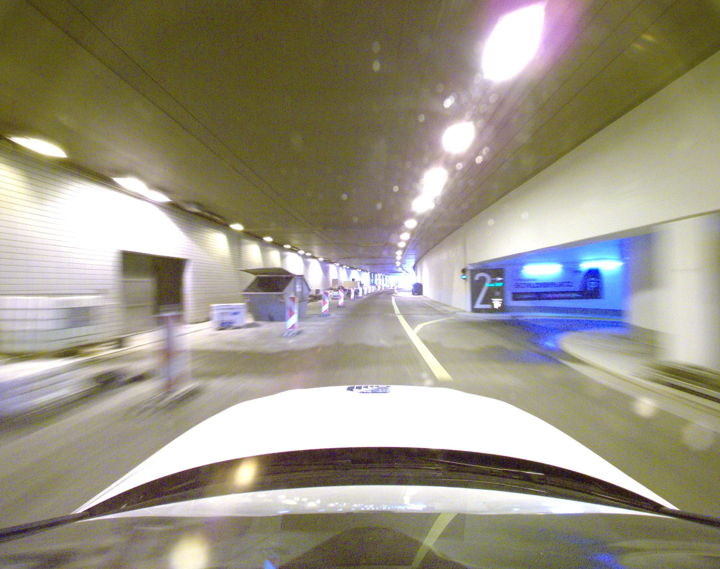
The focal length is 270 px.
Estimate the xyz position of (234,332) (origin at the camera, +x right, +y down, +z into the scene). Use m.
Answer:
(-4.17, 1.56, 8.58)

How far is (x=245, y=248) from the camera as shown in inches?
588

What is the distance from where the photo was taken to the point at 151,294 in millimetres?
8988

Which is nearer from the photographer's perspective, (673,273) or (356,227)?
(673,273)

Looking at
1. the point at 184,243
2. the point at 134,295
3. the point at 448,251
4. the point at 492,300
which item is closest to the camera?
the point at 134,295

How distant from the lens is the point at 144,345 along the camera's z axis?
22.6 ft

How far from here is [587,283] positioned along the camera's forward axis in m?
12.6

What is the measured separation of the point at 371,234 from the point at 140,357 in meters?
12.1

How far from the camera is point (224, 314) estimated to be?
9.36 metres

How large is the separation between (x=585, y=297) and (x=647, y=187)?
1021cm

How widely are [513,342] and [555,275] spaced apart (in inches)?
314

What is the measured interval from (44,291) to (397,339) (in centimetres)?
817

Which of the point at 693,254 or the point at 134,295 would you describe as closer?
the point at 693,254

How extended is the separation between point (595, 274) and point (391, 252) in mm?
15530

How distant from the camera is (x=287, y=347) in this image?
6.57 metres

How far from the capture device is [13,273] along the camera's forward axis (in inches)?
213

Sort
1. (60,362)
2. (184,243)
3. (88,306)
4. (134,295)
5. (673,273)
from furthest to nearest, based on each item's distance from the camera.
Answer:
(184,243) → (134,295) → (88,306) → (673,273) → (60,362)

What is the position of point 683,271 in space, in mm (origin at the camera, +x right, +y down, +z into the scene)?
(4661, -159, 3944)

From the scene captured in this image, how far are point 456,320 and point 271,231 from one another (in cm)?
1067

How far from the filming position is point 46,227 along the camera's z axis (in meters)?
5.98

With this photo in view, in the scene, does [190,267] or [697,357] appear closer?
[697,357]

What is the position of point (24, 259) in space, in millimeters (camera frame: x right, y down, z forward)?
(-7045, -480, 5577)

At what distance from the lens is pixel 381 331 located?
28.4ft
